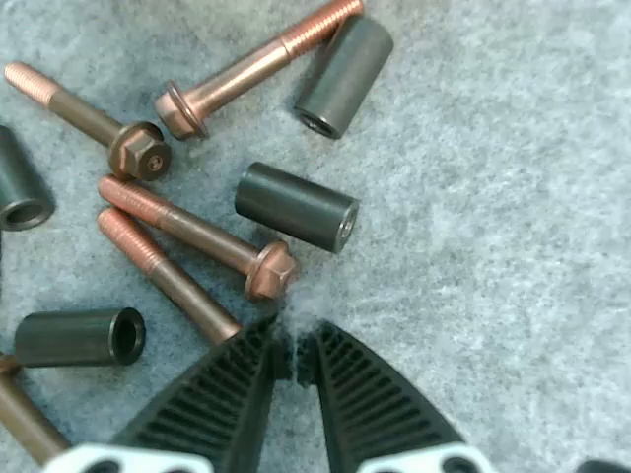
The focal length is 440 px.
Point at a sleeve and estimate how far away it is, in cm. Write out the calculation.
Position in the image: (297, 207)
Edges: (284, 233), (306, 180)
Apparent size = √((306 − 284)² + (233 − 180)²) = 57 px
Real size ≈ 1.6 cm
Distance = focal length × real size / apparent size = 440 × 1.6 / 57 = 12.4 cm
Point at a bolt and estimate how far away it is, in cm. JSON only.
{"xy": [198, 230], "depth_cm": 13.7}
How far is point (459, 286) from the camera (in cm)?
13.3
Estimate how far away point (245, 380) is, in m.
0.100
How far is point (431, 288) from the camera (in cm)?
13.4
